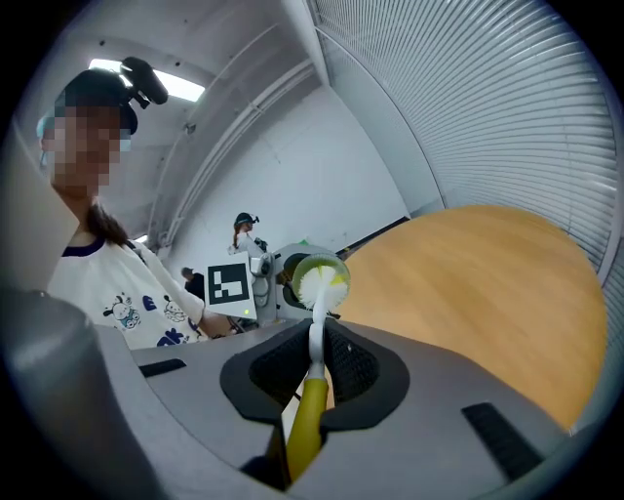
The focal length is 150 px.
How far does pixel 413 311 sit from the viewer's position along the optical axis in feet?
1.04

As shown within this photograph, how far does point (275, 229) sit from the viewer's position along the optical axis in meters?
2.50

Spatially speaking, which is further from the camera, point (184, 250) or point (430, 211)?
point (184, 250)

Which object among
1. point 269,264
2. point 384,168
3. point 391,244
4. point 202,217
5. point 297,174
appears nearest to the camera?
point 269,264

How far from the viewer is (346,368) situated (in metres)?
0.07

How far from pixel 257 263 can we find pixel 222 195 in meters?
2.99

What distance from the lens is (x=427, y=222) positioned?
0.61 meters

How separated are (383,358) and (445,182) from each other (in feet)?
3.74

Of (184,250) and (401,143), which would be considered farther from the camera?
(184,250)

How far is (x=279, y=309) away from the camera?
0.19 metres

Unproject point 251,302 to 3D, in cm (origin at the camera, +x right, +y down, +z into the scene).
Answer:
(-8.0, 6.5, 16.2)

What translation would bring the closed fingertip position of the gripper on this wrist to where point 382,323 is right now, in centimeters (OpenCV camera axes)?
(17.6, 14.7, 23.8)

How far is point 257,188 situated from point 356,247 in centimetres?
190.2

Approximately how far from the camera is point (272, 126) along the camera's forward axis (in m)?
1.80

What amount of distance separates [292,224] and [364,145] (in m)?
1.58

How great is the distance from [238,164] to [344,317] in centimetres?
274.9

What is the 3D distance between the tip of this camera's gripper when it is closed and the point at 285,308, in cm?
9.9

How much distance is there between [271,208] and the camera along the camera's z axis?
92.47 inches

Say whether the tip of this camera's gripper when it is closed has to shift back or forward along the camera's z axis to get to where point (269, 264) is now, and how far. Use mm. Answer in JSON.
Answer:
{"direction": "forward", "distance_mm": 97}

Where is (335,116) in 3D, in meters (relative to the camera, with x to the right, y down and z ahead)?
(0.235, -1.762, 1.595)

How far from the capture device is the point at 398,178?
1545 millimetres

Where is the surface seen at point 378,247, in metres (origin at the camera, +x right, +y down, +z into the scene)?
(0.296, 0.000, 0.695)

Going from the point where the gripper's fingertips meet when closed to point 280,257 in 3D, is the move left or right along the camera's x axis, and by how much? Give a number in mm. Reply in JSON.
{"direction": "left", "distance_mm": 52}

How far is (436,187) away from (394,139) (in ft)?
1.84

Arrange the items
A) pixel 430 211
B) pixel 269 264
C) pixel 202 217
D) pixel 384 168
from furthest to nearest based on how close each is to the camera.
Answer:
pixel 202 217 > pixel 384 168 > pixel 430 211 > pixel 269 264

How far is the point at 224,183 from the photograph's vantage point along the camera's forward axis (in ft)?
7.55

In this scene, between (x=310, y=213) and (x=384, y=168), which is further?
(x=310, y=213)
